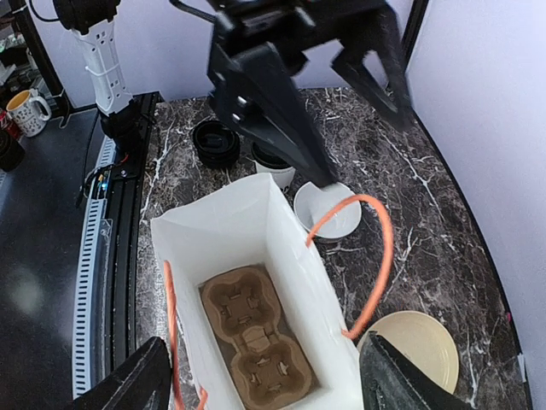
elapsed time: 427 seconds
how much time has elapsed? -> 427 seconds
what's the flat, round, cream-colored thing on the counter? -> it looks like a plate or a round lid.
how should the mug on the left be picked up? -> by its handle, keeping it upright
Is the camera closer to the spot at pixel 490,143 than to the spot at pixel 293,352? -> No.
Can you tell me whether the cardboard cup carrier at 248,333 or the spot at pixel 219,38 is closer to the camera? -> spot at pixel 219,38
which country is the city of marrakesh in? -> marrakesh is in morocco.
The spot at pixel 46,166 farther than the spot at pixel 308,126 by? Report lengths in cm. -> 47.4
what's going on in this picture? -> a robot's wrist camera looks down at a white container with orange handles and a brown molded tray inside, on a dark marbled countertop with another robot arm's black gripper overhead.
